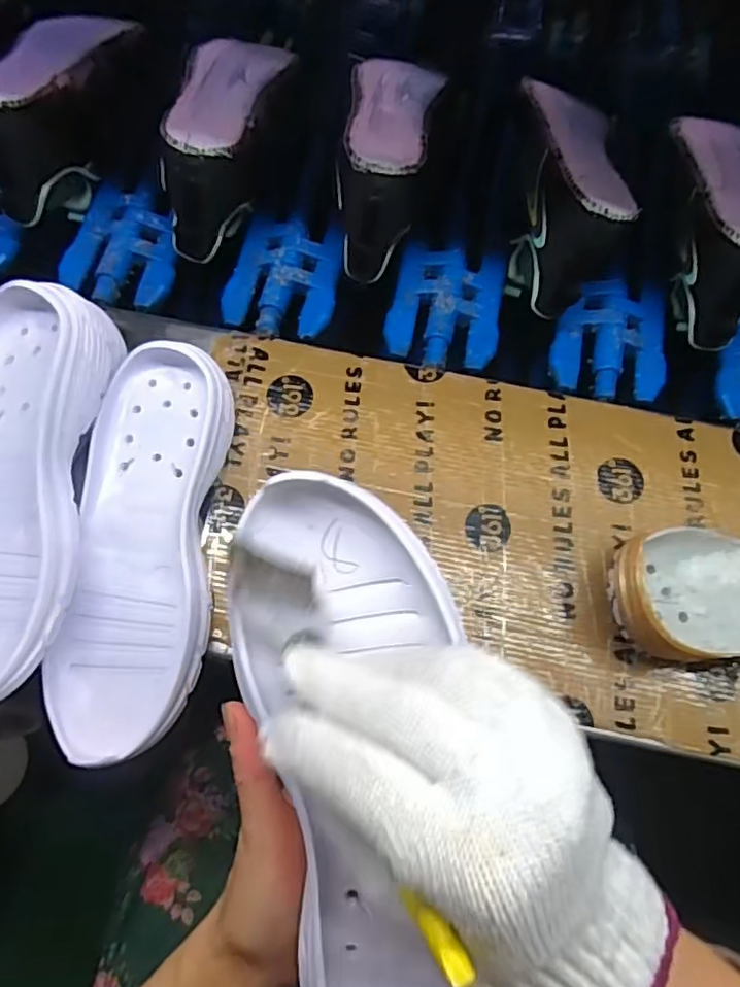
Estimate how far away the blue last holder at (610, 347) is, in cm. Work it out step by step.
Endpoints: (609, 278), (609, 400)
Real span ≈ 10.2 cm
Apparent span = 400 - 278 = 122 px
Focal length ≈ 650 px
Depth = focal length · real span / apparent span = 650 · 10.2 / 122 = 54.3 cm
